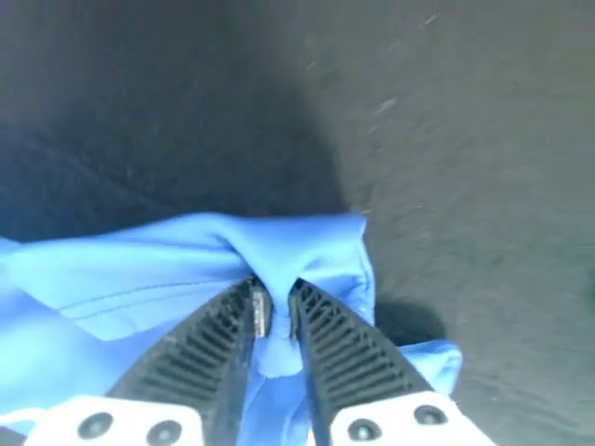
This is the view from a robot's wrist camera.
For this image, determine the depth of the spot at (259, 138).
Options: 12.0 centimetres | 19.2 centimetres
19.2 centimetres

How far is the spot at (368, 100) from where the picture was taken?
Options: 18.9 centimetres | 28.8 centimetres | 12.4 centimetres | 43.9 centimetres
18.9 centimetres

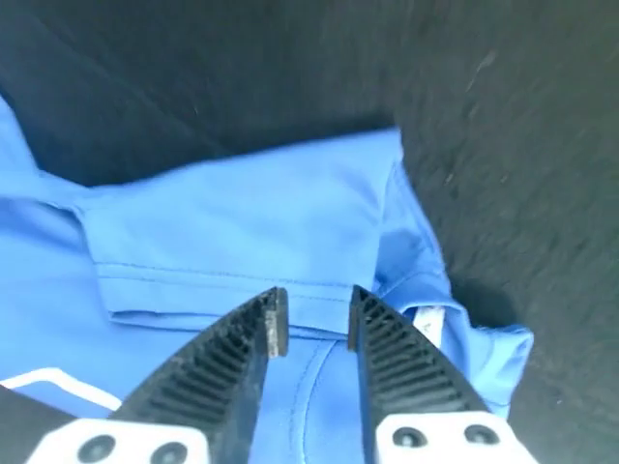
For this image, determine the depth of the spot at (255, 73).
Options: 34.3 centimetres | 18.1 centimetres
18.1 centimetres

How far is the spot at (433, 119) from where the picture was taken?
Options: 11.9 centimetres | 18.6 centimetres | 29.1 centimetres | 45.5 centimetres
18.6 centimetres

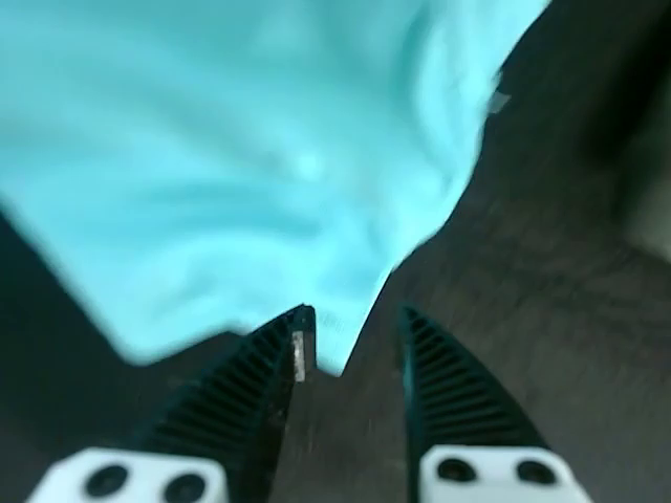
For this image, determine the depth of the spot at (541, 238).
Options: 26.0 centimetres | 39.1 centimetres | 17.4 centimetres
17.4 centimetres

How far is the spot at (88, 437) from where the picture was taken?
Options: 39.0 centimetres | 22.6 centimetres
22.6 centimetres

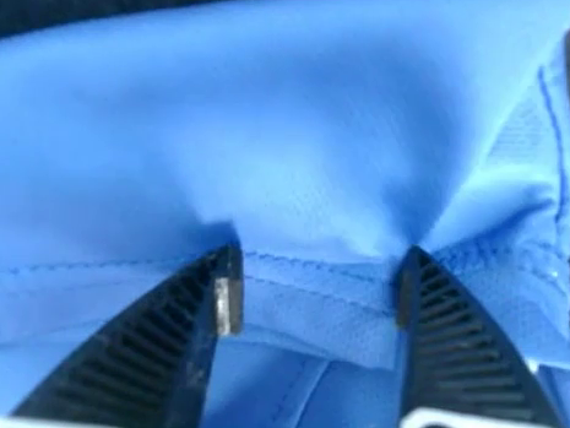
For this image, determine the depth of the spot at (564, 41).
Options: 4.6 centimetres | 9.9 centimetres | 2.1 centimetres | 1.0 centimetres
9.9 centimetres

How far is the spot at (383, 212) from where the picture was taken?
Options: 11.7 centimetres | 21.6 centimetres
11.7 centimetres

